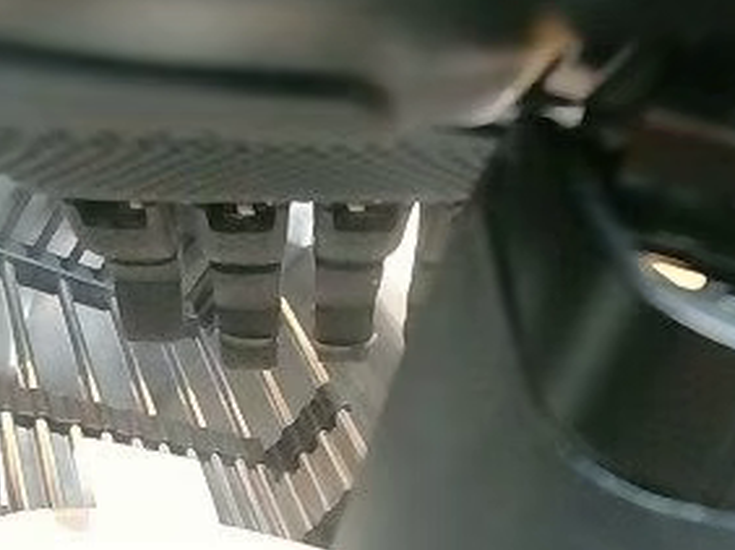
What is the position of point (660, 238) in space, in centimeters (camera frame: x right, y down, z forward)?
(1.9, -0.2, 5.3)

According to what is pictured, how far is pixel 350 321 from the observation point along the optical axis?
152 mm

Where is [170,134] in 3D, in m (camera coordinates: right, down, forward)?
(-0.016, -0.011, 0.066)

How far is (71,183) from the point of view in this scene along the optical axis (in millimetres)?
77

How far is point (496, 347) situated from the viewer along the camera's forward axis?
5.3cm

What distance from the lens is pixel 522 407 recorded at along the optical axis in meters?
0.051

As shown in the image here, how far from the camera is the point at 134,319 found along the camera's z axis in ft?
0.472

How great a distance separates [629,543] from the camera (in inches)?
1.96

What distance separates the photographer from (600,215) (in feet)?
0.163

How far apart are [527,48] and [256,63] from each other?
0.059ft

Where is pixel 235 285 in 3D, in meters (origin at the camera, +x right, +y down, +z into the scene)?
(-0.024, 0.002, 0.145)

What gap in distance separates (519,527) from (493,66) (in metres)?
0.031

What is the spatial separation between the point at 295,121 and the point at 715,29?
29 millimetres

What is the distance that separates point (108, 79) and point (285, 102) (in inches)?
0.48

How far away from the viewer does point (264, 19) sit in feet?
0.176

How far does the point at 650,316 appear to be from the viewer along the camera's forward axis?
4.6cm

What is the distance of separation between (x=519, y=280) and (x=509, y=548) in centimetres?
1.9
